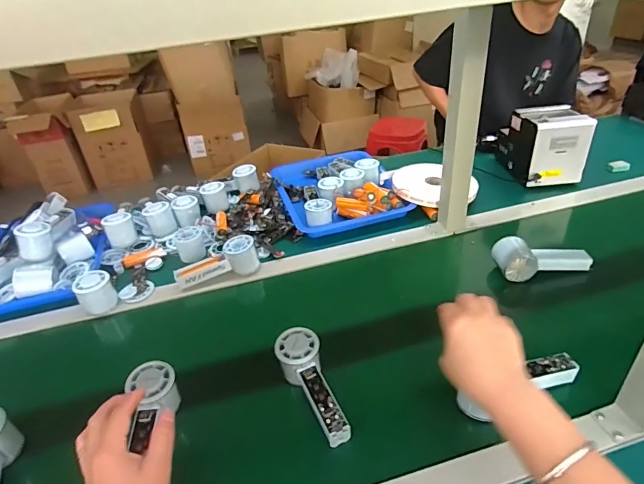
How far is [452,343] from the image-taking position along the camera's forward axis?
1.343ft

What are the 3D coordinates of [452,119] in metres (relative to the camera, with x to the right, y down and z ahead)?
(0.219, -0.206, 0.701)

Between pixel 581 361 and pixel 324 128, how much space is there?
2252mm

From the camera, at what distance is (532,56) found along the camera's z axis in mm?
1269

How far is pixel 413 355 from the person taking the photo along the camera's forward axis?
1.916 feet

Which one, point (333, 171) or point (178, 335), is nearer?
point (178, 335)

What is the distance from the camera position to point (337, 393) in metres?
0.569

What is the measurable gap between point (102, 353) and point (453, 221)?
688 millimetres

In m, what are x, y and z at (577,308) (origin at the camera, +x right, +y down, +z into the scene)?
(0.409, 0.107, 0.666)

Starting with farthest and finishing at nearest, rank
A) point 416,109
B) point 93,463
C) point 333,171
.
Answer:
point 416,109, point 333,171, point 93,463

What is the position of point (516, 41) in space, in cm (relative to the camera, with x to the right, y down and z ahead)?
(58.5, -60.1, 124.9)

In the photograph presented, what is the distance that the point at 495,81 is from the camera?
1334mm

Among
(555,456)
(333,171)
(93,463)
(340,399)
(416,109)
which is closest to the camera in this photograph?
(555,456)

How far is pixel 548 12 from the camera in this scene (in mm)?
1205

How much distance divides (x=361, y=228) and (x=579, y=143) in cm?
49.2

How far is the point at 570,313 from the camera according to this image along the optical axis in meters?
0.670

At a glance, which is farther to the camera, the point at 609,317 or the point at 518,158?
the point at 518,158

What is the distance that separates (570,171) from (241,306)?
74.6 centimetres

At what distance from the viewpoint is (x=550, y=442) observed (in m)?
0.330

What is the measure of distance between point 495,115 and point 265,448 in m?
1.289

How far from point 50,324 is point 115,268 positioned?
0.140 meters

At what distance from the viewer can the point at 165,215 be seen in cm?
85.5

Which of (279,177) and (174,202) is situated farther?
(279,177)
